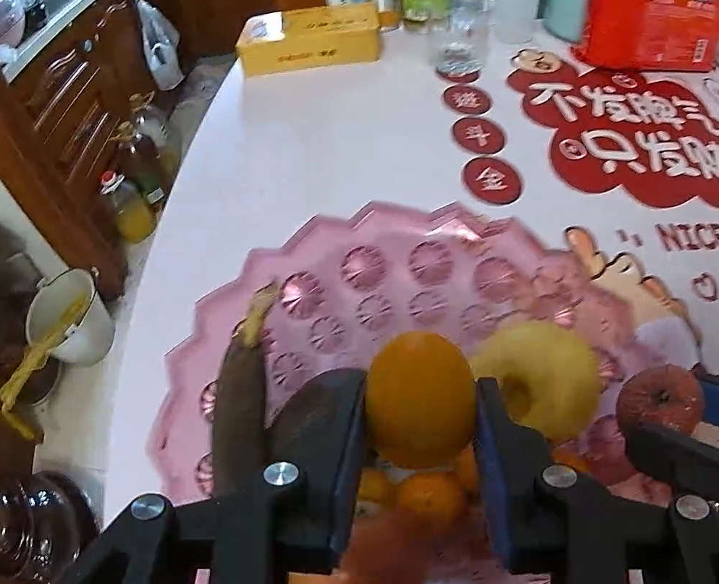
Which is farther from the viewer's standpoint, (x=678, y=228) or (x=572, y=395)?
(x=678, y=228)

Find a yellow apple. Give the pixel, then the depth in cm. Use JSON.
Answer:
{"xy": [542, 379], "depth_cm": 19.7}

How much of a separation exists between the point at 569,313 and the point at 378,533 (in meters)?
0.17

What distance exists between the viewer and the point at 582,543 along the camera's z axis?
57mm

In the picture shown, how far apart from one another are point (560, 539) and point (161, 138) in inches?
65.74

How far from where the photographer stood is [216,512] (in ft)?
0.24

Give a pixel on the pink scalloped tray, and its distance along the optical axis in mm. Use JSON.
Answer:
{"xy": [387, 252], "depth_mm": 286}

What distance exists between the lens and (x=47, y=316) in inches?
42.24

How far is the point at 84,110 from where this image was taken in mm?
1130

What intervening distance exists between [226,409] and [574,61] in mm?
601

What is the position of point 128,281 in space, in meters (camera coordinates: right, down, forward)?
(-0.748, -0.030, 1.302)

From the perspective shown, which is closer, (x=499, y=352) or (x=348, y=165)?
(x=499, y=352)

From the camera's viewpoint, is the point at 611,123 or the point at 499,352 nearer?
the point at 499,352

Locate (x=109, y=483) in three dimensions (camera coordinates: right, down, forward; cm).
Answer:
(-18.2, 13.6, 26.1)

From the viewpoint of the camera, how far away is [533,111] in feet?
1.44

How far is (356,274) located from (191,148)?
0.29m

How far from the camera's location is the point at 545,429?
198 millimetres

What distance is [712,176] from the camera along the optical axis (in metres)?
0.37

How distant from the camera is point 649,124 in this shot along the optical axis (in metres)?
0.42
